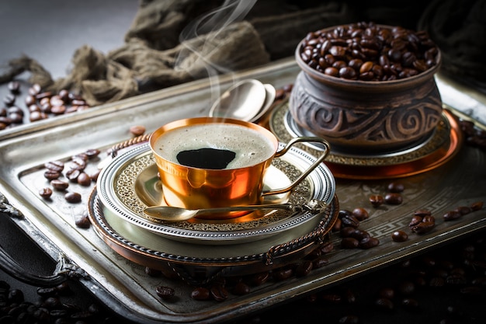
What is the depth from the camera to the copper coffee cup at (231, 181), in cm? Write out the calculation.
Opposite edges: (155, 161), (330, 149)
Real span parallel to the image plane: about 11.7 cm
Apparent span = sqrt((330 - 155)^2 + (161 - 149)^2) = 175 px
Focal length: about 1300 px
Depth = focal length * real span / apparent span = 1300 * 11.7 / 175 = 86.9 cm
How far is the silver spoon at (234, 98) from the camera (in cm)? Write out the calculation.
Opposite edges: (214, 101), (264, 101)
Real span parallel to the image plane: about 4.1 cm
Apparent span = 264 - 214 = 50 px
Depth = focal length * real span / apparent span = 1300 * 4.1 / 50 = 106.6 cm
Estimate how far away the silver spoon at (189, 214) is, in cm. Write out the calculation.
Opposite edges: (146, 214), (325, 207)
Real span parallel to the image plane: about 11.9 cm
Apparent span = sqrt((325 - 146)^2 + (214 - 207)^2) = 179 px
Depth = focal length * real span / apparent span = 1300 * 11.9 / 179 = 86.4 cm
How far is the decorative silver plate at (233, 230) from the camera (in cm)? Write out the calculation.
Opposite edges: (96, 190), (333, 197)
Real span parallel to the image plane: about 16.1 cm
Apparent span = sqrt((333 - 96)^2 + (197 - 190)^2) = 237 px
Depth = focal length * real span / apparent span = 1300 * 16.1 / 237 = 88.3 cm
